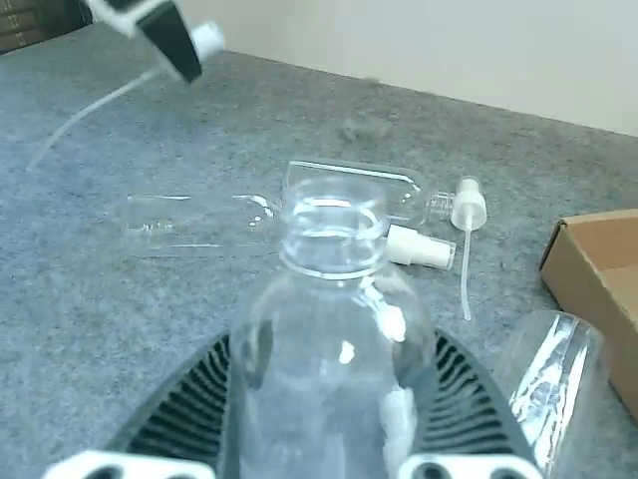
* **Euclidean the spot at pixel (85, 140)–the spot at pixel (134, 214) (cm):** 13.8
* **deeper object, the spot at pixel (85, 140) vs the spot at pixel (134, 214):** spot at pixel (85, 140)
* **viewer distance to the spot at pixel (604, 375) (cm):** 21.6
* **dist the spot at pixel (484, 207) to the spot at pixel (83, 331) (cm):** 25.5
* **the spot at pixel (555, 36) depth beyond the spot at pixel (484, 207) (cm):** 8.3
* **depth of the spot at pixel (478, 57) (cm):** 42.5
